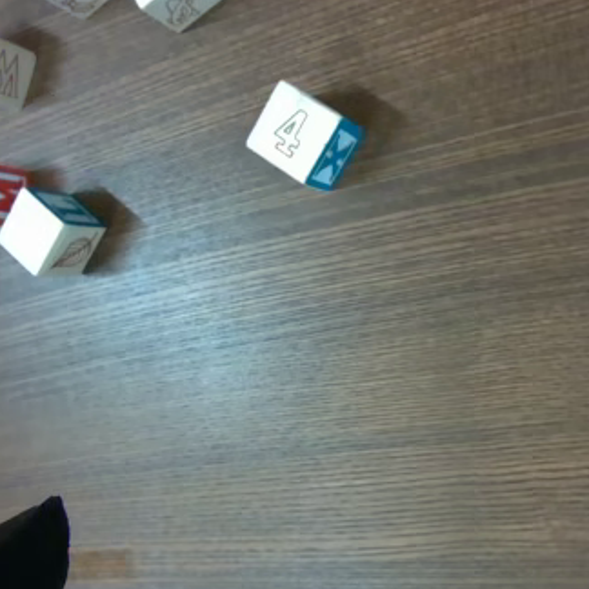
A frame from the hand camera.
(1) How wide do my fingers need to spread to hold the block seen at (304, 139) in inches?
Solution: Probably around 1.5 inches.
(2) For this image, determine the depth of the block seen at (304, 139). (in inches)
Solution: Looks like 9.0 inches.
